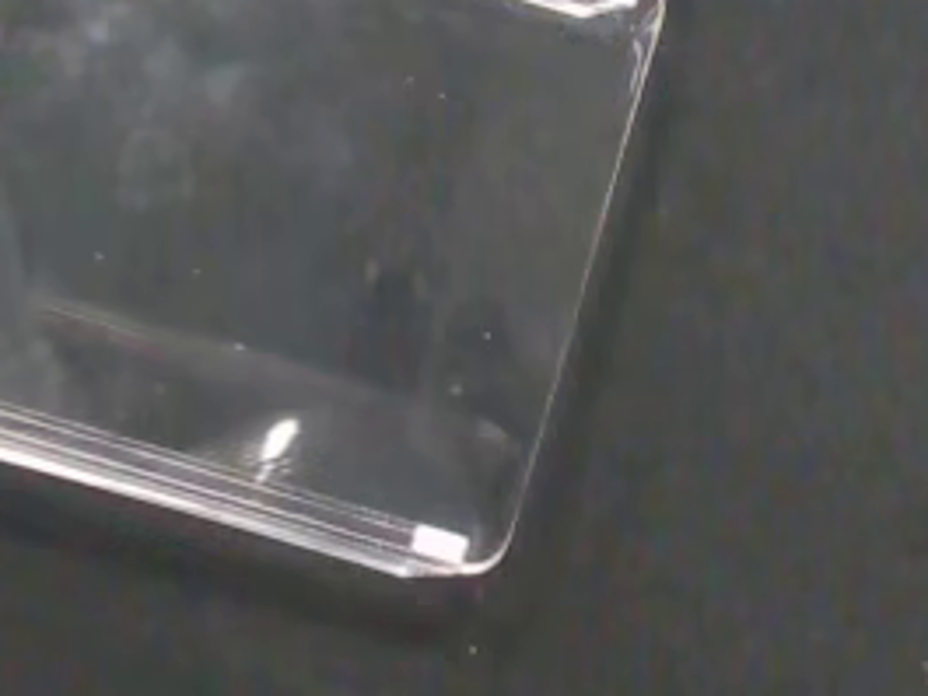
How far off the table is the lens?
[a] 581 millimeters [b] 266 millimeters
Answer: b
